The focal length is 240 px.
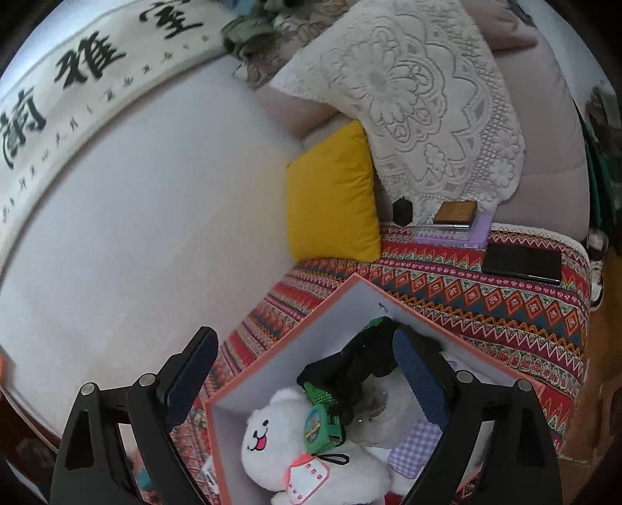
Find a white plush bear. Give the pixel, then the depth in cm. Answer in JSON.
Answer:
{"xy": [271, 439], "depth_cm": 23.9}

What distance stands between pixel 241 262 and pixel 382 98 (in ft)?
2.135

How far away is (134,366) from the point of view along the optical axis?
0.601 meters

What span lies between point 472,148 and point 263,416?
1.988ft

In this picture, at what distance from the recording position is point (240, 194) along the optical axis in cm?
77.9

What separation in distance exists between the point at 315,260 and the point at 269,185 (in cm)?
31.9

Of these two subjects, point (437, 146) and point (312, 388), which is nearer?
point (312, 388)

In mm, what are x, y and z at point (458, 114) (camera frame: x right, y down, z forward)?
(297, -285, 327)

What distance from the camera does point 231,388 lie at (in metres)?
0.342

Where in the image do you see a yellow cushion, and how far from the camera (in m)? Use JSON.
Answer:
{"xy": [331, 198], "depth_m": 0.674}

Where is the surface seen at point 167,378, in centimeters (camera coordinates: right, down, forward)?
(-5.0, 4.2, 6.8)

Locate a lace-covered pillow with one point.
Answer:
(424, 97)

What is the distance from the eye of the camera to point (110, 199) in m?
0.549

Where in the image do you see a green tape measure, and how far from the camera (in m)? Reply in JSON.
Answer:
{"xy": [317, 424], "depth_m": 0.228}

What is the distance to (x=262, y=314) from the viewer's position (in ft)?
2.315

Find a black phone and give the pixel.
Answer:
(523, 262)

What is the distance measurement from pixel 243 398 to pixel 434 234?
527 mm

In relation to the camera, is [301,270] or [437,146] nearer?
[437,146]

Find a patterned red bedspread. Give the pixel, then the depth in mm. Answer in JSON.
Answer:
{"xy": [486, 311], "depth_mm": 294}

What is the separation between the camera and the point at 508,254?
0.324 m

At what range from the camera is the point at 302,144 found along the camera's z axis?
87.3 cm

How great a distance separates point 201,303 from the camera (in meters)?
0.727

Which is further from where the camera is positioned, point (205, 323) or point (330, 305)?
point (205, 323)
